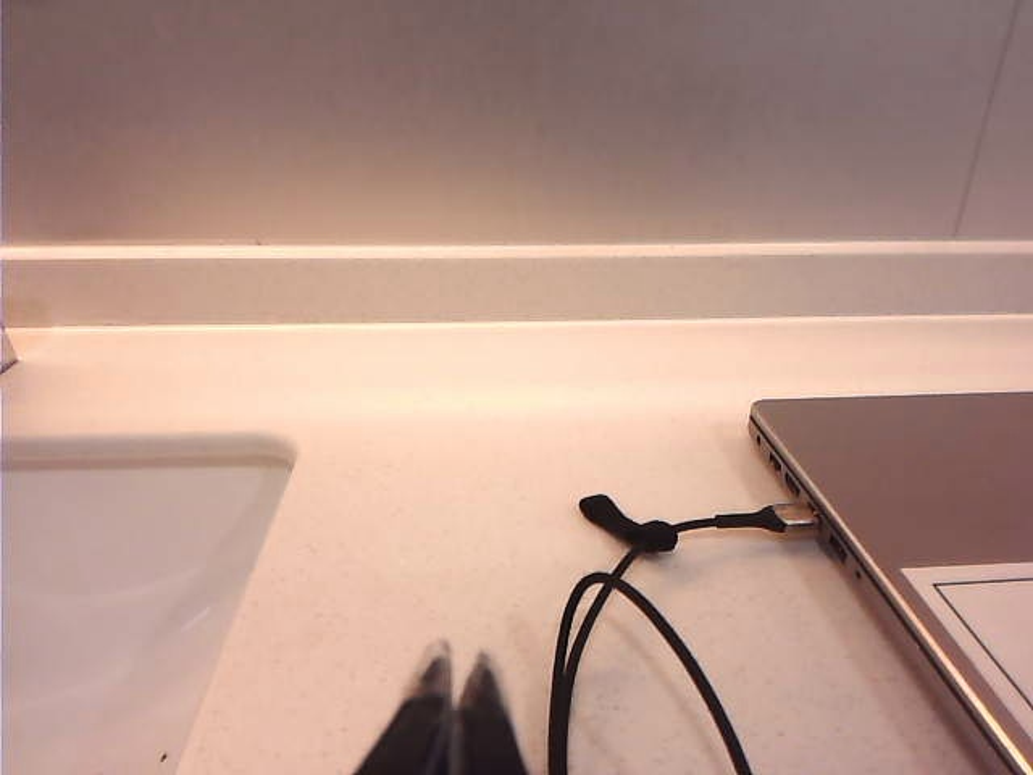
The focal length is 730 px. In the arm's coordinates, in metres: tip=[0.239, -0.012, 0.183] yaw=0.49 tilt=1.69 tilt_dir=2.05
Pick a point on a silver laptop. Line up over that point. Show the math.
Silver laptop: pixel (915, 483)
Going straight down, the gripper lands: below the image
Gap right in the image ≈ 0.169 m
Gap up in the image ≈ 0.196 m
Image right, in the arm's axes = (cos(yaw), sin(yaw)) = (cos(0.49), sin(0.49)) = (0.882, 0.471)
Image up, in the arm's axes = (-sin(yaw), cos(yaw)) = (-0.471, 0.882)
Move = gap right × image right + gap up × image up = 0.169 × (0.882, 0.471) + 0.196 × (-0.471, 0.882) = (0.057, 0.252) m
Target = tip + move = (0.239, -0.012) + (0.057, 0.252) = (0.296, 0.240) m
Distance to move = √(0.057² + 0.252²) = 0.258 m
Lined up before the move (within 0.02 m)? 0.258 ≥ 0.02, so no
